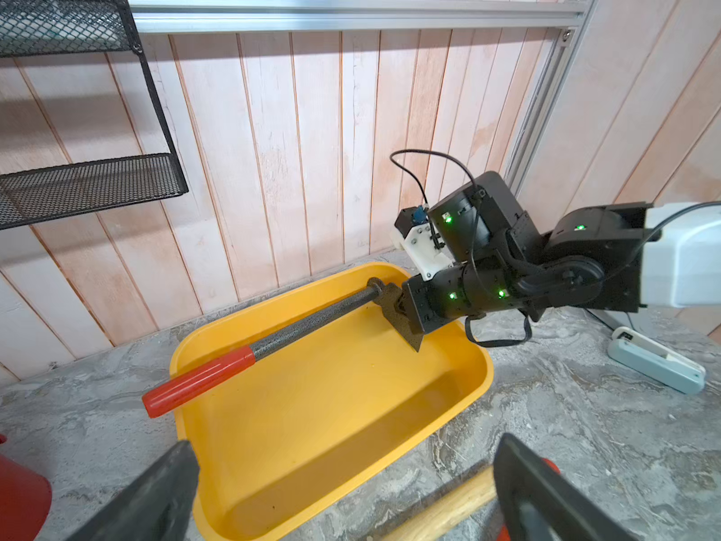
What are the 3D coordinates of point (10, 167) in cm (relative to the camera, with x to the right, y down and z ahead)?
(-37.3, -10.3, 30.5)

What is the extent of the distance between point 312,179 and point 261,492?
41.0 cm

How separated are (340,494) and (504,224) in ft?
0.849

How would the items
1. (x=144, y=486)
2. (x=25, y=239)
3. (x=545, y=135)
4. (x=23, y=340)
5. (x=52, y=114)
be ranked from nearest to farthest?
1. (x=144, y=486)
2. (x=52, y=114)
3. (x=25, y=239)
4. (x=23, y=340)
5. (x=545, y=135)

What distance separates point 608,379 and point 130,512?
0.565 meters

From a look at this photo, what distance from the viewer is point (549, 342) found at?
0.490 m

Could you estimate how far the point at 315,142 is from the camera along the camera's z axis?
0.474m

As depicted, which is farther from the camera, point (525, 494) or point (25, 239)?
point (25, 239)

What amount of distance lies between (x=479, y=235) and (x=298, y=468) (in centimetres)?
30.0

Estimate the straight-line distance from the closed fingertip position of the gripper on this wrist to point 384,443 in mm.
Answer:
301

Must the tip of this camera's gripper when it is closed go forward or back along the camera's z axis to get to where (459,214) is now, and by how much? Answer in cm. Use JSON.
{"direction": "forward", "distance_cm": 17.4}

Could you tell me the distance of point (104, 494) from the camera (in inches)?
11.99

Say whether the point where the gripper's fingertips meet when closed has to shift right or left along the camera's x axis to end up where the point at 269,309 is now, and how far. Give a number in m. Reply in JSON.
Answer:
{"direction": "left", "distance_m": 0.127}

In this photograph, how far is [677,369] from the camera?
434 mm

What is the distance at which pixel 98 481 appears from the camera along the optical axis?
0.313m

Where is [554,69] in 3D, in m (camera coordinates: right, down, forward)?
(0.387, -0.378, 0.639)

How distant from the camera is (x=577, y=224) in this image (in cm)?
24.9

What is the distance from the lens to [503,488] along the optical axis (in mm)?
90

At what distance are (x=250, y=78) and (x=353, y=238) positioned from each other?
31.0 cm

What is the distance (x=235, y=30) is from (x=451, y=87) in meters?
0.388

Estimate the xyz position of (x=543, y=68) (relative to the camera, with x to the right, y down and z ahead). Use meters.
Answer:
(0.374, -0.388, 0.652)

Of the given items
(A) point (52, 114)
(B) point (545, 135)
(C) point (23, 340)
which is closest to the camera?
(A) point (52, 114)

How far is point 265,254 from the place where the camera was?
0.526 meters

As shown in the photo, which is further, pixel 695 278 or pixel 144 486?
pixel 695 278

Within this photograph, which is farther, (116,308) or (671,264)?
(116,308)

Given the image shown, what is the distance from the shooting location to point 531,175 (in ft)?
2.436

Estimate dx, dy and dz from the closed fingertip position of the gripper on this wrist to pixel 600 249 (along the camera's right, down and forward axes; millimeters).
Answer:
(173, -66, 128)
